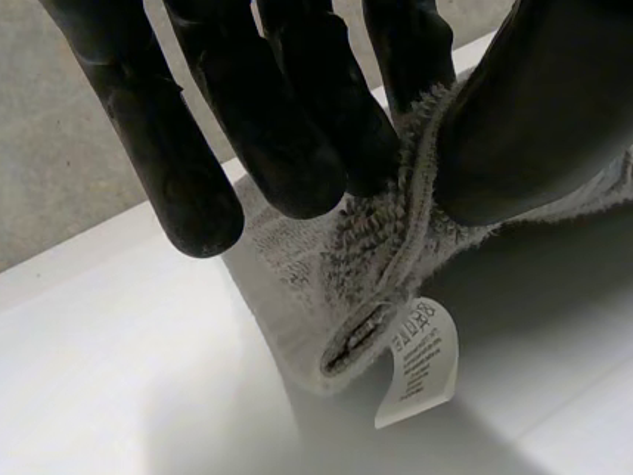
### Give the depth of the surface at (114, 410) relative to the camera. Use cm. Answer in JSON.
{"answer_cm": 26.4}

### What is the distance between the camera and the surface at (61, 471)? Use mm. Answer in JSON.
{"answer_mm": 240}

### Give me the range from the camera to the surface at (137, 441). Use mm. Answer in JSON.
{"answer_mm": 234}

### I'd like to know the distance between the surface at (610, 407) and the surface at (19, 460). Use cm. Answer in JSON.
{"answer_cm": 24.1}

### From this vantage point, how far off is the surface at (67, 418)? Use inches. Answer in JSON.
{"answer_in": 10.8}

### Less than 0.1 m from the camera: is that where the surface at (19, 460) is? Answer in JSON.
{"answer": false}

